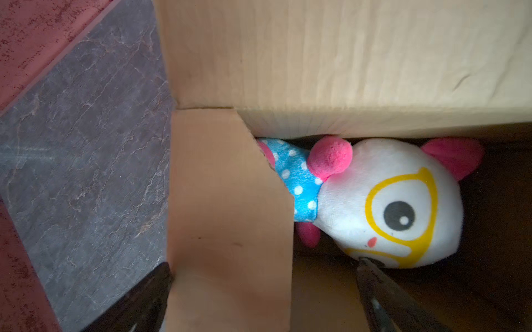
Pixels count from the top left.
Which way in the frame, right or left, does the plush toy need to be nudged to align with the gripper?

left

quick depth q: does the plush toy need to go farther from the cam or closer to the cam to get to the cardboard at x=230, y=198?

closer

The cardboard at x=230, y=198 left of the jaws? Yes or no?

yes

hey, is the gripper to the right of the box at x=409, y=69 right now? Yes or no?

no

